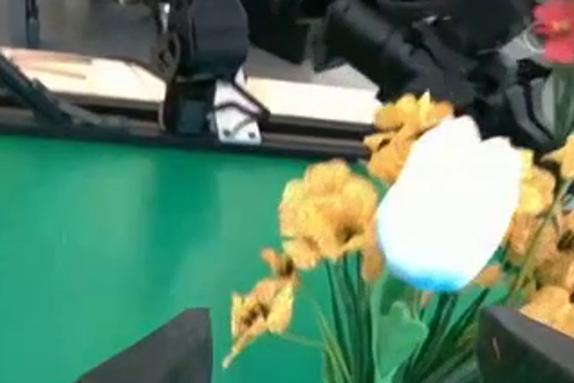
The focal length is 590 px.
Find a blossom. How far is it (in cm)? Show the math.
Pixel: (439, 241)
Edges: (399, 177), (501, 238)
Span in the image = sqrt((501 - 399)**2 + (238 - 177)**2) = 119 px
True span ~ 3.2 cm
Distance from the camera = focal length * true span / span in the image = 590 * 3.2 / 119 = 15.9 cm
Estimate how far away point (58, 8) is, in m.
2.306
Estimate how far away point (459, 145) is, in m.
0.158
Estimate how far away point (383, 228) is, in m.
0.169
